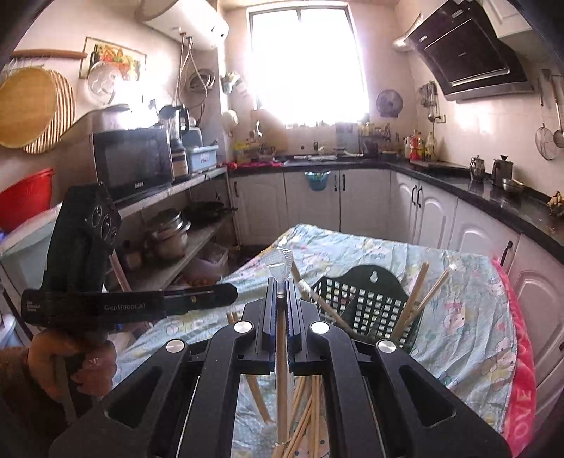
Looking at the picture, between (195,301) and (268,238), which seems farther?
(268,238)

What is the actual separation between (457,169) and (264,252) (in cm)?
119.6

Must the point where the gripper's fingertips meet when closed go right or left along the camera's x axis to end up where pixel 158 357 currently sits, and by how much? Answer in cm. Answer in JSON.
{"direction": "left", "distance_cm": 4.2}

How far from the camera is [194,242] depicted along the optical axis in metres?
1.175

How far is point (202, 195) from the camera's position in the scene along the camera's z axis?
1.686 metres

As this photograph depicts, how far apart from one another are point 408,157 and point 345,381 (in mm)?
2029

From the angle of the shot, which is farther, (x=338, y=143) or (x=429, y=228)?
(x=338, y=143)

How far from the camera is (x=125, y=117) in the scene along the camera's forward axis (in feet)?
1.892

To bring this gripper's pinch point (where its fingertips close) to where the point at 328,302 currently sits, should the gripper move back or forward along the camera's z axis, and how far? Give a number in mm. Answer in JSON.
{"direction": "forward", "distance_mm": 229}

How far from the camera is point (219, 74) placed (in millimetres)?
1506

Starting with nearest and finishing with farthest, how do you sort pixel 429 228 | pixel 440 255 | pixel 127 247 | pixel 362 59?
pixel 440 255 < pixel 127 247 < pixel 429 228 < pixel 362 59

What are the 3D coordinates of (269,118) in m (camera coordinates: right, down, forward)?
(-0.100, -1.082, 1.873)

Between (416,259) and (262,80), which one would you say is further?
(262,80)

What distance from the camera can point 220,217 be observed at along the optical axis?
151.6cm

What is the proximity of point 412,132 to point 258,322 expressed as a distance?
7.551 feet

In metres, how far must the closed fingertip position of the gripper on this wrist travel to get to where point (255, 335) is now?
0.053

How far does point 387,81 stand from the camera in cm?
157.3

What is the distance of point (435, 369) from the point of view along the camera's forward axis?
23.3 cm

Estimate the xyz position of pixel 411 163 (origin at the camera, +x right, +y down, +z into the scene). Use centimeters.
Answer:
(87.4, -45.5, 119.7)

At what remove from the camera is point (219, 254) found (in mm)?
1326

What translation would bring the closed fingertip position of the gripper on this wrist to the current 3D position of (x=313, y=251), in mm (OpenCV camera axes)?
(102, 23, 534)

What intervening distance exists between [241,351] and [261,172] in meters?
1.571

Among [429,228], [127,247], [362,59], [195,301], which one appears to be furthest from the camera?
[362,59]

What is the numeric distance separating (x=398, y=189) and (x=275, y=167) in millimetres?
905

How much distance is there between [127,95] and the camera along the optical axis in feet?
2.843

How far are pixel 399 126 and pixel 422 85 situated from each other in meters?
0.524

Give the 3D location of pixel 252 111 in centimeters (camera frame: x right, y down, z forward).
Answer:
(-26.5, -116.8, 185.8)
